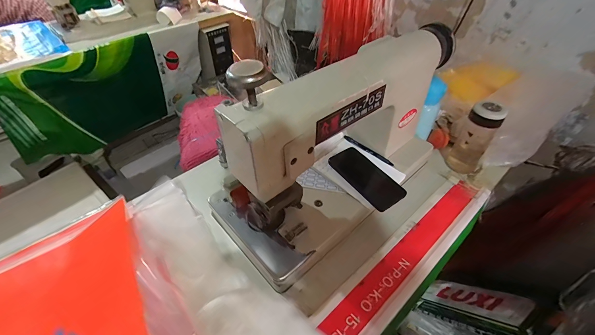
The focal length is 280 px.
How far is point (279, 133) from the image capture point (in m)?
0.359

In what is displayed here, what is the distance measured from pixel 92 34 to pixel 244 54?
90.8 cm

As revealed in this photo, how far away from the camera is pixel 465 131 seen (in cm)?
60.4

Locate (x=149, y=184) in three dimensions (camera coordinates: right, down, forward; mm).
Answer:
(-808, 92, 1536)

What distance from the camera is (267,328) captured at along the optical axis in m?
0.285

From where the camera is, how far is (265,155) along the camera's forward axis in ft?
1.200

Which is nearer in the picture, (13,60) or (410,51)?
(410,51)

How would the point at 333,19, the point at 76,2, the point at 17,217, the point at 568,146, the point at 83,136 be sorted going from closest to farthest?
1. the point at 568,146
2. the point at 333,19
3. the point at 17,217
4. the point at 83,136
5. the point at 76,2

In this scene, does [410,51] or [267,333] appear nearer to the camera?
[267,333]

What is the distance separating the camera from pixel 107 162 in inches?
62.14

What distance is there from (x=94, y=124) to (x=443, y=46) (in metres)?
1.604

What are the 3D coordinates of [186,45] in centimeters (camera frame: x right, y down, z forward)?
(-59.3, -65.3, 150.5)

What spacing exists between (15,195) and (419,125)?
1.635 metres

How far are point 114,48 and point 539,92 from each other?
62.21 inches

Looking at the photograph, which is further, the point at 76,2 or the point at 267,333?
the point at 76,2

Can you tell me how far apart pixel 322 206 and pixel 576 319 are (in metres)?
0.602

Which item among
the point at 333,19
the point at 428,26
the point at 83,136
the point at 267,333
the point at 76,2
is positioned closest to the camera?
the point at 267,333

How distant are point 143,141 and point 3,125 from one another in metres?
0.582

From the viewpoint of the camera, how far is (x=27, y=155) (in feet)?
4.351

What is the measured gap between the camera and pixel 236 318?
284 mm

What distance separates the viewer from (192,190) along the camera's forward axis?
64.7 centimetres

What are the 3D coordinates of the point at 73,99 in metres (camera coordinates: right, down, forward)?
(-1.041, -0.316, 1.304)

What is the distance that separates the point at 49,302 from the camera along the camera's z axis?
1.403 feet
